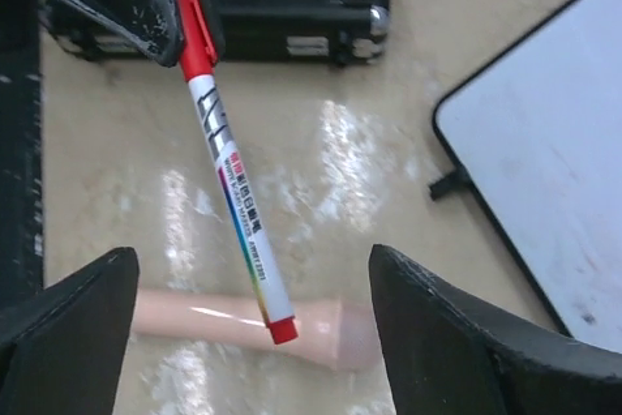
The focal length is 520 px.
Input: Give me the fingertip distance to the whiteboard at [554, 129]. (in inches) No need to be exact.
Output: 11 inches.
Input: Give the lateral move that would center the gripper on the pink microphone. (in inches) No need to be exact.
Output: Right by 2 inches.
Input: Quick check: fingertips to the pink microphone, along the approach axis, how far (inches)? No need to be exact.
Output: 2 inches.
Input: How much space is there between your fingertips and the marker (inches)? No need to be exact.
Output: 3 inches.
